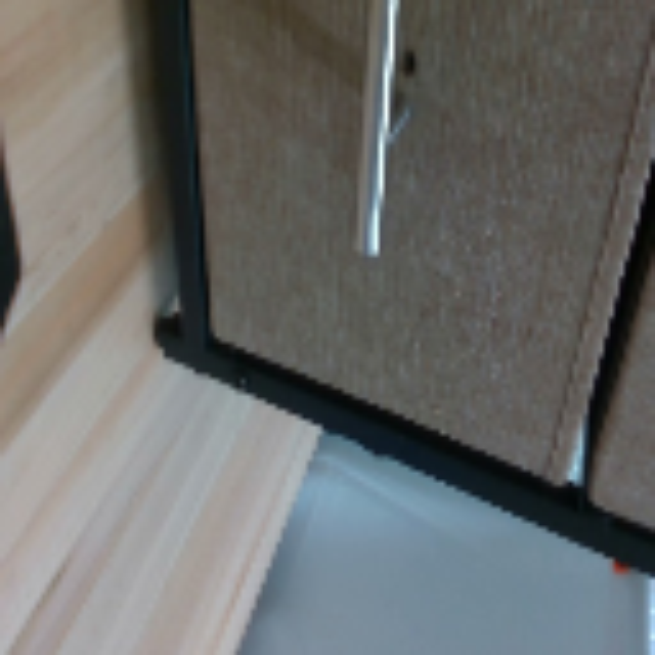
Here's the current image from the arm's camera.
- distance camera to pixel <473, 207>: 0.248 meters
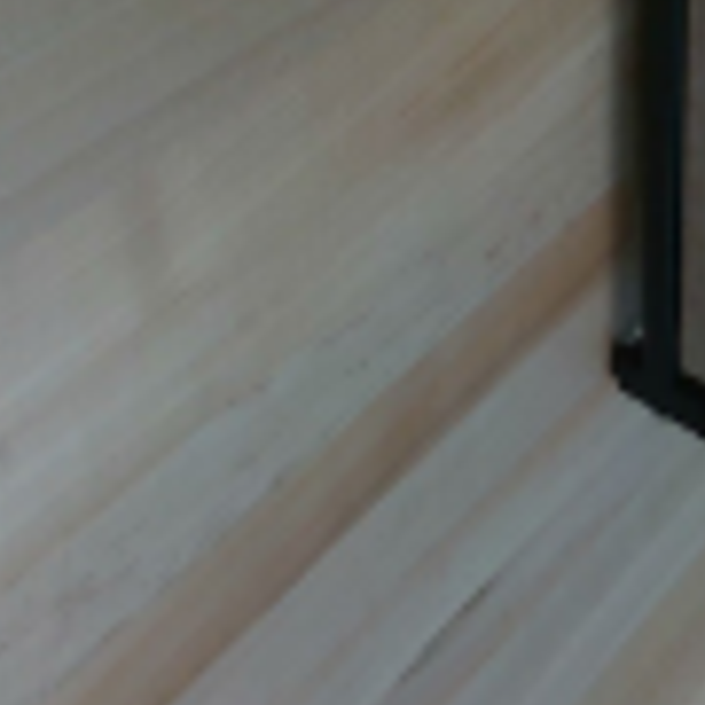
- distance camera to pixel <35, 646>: 0.309 meters
